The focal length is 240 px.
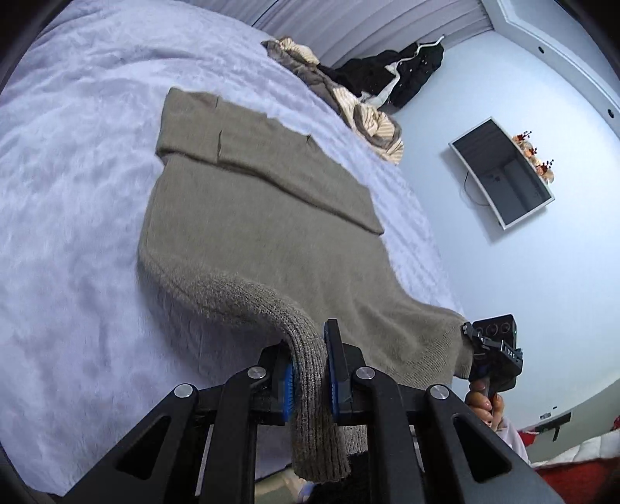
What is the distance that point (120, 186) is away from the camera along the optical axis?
17.2cm

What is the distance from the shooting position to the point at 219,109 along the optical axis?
32.6cm

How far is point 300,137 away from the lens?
0.472 metres

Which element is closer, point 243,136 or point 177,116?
point 177,116

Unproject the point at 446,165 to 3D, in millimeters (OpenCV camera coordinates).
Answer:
(963, -709, 1416)

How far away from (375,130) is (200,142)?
2.574ft

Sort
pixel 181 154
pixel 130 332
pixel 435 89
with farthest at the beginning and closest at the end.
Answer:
1. pixel 435 89
2. pixel 181 154
3. pixel 130 332

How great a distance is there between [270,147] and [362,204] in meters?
0.242

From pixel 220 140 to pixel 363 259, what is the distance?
0.296 metres

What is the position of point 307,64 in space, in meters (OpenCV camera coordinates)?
(-0.019, -0.866, 0.764)

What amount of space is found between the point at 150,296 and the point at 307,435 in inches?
6.24

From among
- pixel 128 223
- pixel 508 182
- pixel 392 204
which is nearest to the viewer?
pixel 128 223

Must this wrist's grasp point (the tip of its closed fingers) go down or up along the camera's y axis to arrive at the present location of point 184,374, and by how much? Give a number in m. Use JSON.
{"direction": "down", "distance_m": 0.049}

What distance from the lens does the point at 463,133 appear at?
49.78 inches

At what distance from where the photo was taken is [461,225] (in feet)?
4.383

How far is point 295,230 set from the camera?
12.26 inches

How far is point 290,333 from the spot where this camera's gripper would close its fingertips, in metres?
0.038

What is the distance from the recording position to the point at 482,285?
3.964 ft

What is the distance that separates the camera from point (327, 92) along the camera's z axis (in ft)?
2.334

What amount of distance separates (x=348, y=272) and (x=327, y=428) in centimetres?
27.8

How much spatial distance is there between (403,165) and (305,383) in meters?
1.924

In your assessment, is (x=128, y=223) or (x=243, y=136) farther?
(x=243, y=136)

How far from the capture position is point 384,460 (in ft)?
0.130

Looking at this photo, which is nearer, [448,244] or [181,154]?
[181,154]

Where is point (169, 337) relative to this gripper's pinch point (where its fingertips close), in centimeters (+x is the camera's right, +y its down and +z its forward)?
(-11.0, 2.2, 2.4)

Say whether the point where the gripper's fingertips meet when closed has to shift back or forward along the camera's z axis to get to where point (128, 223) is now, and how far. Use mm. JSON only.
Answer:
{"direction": "forward", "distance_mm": 36}

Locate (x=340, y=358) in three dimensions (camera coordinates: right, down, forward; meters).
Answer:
(0.011, 0.035, 0.084)
